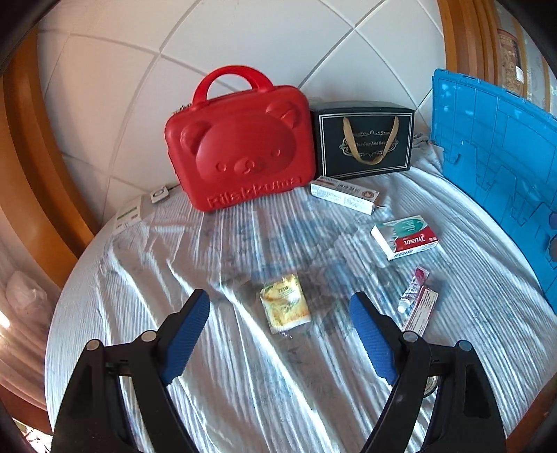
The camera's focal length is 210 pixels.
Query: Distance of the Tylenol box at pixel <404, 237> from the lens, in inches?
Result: 12.2 in.
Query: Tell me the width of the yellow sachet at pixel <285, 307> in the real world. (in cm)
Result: 5.6 cm.
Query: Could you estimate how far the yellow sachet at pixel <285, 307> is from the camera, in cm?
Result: 26.6 cm.
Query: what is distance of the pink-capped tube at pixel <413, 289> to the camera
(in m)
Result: 0.250 m.
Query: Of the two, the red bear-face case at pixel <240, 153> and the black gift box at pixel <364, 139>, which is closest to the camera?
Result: The red bear-face case.
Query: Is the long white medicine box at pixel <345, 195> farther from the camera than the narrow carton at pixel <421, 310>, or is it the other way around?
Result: The long white medicine box.
